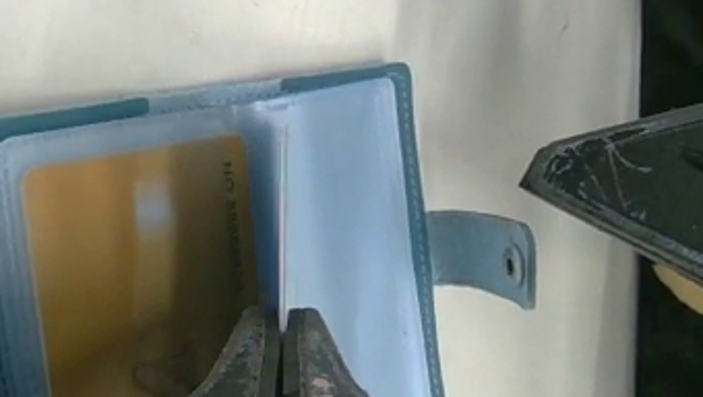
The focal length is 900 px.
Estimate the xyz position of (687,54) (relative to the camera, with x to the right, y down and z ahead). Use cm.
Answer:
(16.9, -7.2, 46.3)

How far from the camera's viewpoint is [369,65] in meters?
0.233

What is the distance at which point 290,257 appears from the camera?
188mm

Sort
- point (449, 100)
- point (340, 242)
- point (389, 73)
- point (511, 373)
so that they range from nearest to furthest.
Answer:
point (340, 242)
point (389, 73)
point (449, 100)
point (511, 373)

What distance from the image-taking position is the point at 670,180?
8.61 inches

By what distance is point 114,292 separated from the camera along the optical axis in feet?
0.465

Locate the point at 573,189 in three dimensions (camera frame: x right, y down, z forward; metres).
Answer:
(0.054, -0.002, 0.222)

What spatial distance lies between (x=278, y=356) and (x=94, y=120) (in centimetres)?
5.4

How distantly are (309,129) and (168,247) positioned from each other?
0.054m

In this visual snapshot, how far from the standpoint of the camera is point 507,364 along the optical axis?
317mm

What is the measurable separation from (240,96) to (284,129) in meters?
0.012

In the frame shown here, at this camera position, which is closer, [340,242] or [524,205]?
[340,242]

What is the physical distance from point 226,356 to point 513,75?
0.228 meters

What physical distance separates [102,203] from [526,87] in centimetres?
22.2

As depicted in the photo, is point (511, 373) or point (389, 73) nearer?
point (389, 73)

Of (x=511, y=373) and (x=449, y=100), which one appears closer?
(x=449, y=100)

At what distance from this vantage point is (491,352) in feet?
0.991

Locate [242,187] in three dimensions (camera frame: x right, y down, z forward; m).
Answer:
(-0.021, -0.002, 0.167)

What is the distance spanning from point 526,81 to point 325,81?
0.148 meters

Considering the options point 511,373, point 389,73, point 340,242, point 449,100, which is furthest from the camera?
point 511,373

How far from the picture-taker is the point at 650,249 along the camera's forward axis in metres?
0.220

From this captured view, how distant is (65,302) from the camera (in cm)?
13.4

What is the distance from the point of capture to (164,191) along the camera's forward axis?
0.495 feet
